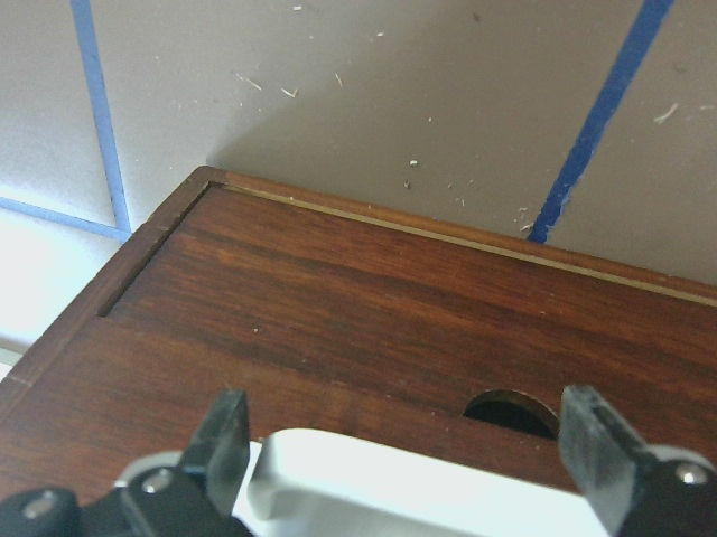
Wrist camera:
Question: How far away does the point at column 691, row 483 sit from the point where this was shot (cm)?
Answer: 9.3 centimetres

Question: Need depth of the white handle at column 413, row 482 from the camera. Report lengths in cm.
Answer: 14.4 centimetres

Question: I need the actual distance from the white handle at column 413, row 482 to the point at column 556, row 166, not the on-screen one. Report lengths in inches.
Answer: 6.4 inches

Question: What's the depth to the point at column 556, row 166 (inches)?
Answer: 9.5 inches

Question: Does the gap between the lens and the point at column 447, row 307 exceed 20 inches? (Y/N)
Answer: N

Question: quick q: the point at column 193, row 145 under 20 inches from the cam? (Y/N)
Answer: Y

